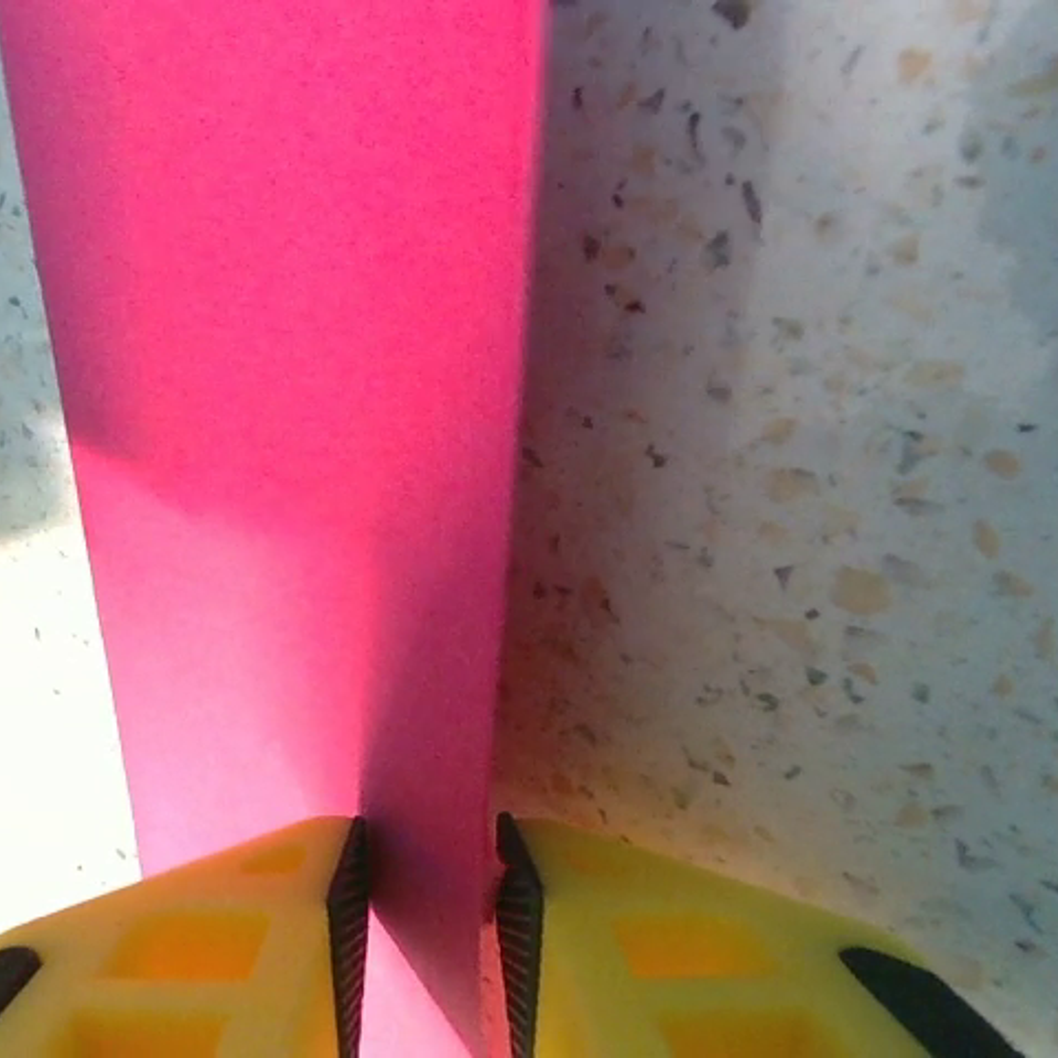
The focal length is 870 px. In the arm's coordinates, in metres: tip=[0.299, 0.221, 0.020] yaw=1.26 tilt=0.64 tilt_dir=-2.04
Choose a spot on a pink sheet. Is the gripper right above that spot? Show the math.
Pink sheet: pixel (276, 188)
Going straight down, the gripper lands at: (432, 858)
Gap right in the image ~ -0.017 m
Gap up in the image ~ 0.067 m
Image right, in the arm's axes = (cos(yaw), sin(yaw)) = (cos(1.26), sin(1.26)) = (0.306, 0.952)
Image up, in the arm's axes = (-sin(yaw), cos(yaw)) = (-0.952, 0.306)
Move = gap right * image right + gap up * image up = -0.017 * (0.306, 0.952) + 0.067 * (-0.952, 0.306) = (-0.069, 0.004) m
Target = tip + move = (0.299, 0.221) + (-0.069, 0.004) = (0.230, 0.225) m
Length of the move = sqrt((-0.069)**2 + 0.004**2) = 0.069 m
Lined up (within 0.02 m)? 0.069 >= 0.02, so no
